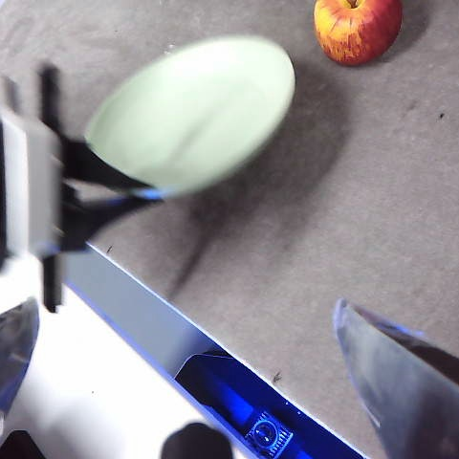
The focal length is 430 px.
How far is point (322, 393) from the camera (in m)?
0.32
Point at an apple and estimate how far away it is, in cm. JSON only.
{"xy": [359, 26], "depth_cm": 35.1}
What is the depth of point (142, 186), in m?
0.33
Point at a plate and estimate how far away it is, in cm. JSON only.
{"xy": [192, 109], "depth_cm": 44.5}
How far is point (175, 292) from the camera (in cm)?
40.3
